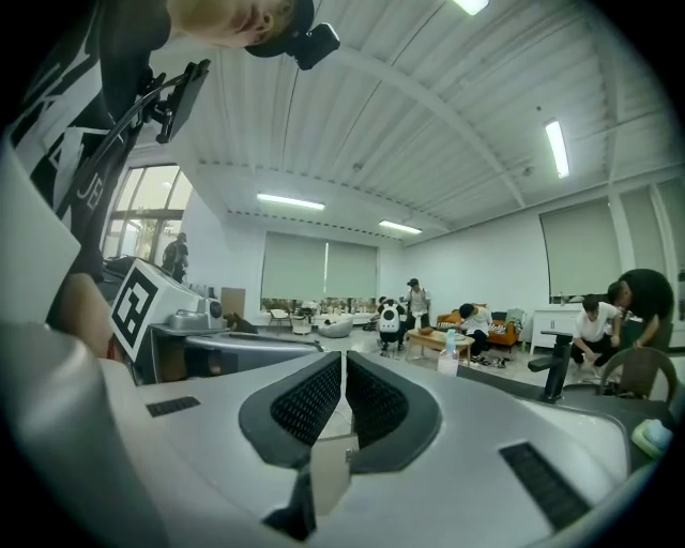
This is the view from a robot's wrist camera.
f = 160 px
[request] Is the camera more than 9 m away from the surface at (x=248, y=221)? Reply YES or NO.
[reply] NO
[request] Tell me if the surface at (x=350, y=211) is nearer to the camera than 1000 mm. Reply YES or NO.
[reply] NO
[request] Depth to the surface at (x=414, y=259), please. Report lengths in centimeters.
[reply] 488.7 cm
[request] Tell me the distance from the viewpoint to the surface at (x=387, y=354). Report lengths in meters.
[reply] 2.407 m
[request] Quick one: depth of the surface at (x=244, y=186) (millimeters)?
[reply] 2538 mm
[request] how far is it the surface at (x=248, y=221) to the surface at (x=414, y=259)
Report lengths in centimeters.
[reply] 493.6 cm
